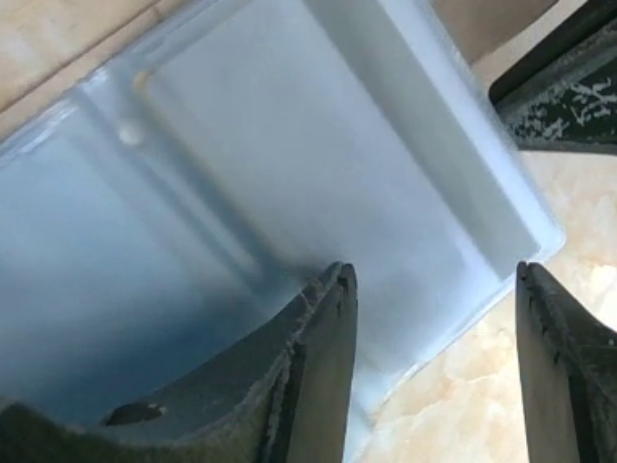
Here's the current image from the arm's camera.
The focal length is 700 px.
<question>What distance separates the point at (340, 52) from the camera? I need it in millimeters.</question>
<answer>145</answer>
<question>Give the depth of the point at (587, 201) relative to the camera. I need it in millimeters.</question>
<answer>232</answer>
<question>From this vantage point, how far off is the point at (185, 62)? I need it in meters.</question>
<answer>0.136</answer>
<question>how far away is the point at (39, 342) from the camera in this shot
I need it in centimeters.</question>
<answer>12.7</answer>
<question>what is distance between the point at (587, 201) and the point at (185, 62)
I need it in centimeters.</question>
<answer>15.5</answer>
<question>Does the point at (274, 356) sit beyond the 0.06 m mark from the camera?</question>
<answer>Yep.</answer>
